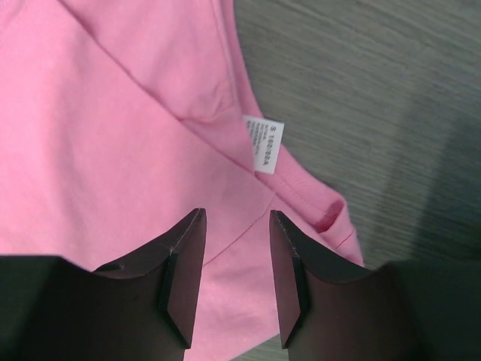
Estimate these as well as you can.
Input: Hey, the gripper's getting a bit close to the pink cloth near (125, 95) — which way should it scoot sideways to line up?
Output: Left
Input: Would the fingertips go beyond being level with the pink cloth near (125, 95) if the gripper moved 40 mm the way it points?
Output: No
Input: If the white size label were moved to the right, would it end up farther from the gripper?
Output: Yes
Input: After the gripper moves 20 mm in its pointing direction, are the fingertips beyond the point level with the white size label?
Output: No
